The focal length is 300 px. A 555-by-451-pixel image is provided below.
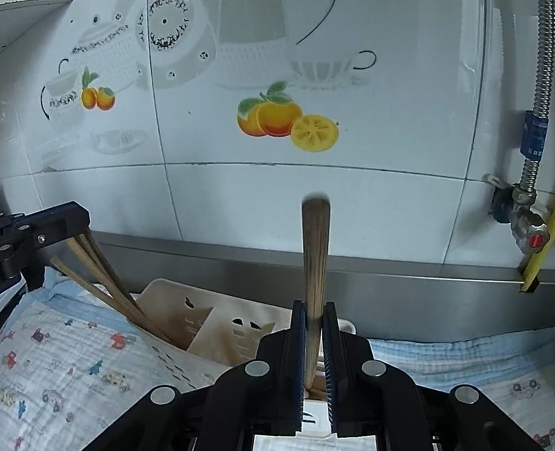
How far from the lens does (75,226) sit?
0.548 ft

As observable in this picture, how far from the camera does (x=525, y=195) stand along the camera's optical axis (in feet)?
0.693

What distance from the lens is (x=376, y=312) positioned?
1.122 feet

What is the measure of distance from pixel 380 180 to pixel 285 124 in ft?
0.354

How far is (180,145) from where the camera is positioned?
12.59 inches

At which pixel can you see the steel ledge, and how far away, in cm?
[409, 284], 31.0 cm

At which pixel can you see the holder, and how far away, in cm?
(192,318), 29.2 cm

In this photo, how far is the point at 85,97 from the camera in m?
0.311

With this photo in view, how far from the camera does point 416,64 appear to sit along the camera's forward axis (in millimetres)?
219

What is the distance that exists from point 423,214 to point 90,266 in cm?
31.7

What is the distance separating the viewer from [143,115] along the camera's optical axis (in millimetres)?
310

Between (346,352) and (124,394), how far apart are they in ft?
1.188

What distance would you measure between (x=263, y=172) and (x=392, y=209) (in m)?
0.139

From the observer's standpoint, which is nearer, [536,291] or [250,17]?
[250,17]

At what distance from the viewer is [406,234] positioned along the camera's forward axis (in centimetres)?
31.0

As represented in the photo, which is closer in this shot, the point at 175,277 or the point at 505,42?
the point at 505,42

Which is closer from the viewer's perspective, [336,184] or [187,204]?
[336,184]

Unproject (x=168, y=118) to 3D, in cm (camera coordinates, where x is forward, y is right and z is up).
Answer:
(30.5, -12.1, 11.7)

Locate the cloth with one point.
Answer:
[64, 372]

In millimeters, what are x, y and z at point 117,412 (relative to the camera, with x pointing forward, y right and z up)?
(284, -205, -226)
